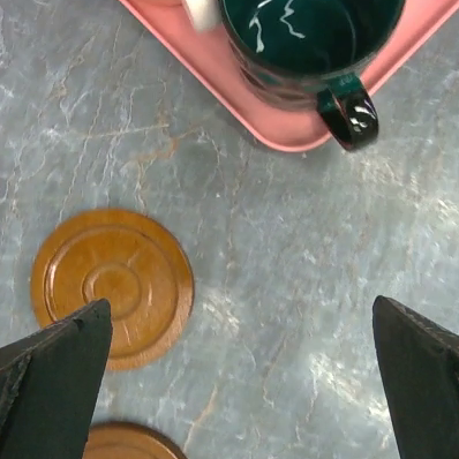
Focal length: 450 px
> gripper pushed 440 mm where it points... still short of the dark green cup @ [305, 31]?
No.
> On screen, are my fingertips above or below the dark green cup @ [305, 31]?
Below.
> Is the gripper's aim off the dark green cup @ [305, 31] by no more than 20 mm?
No.
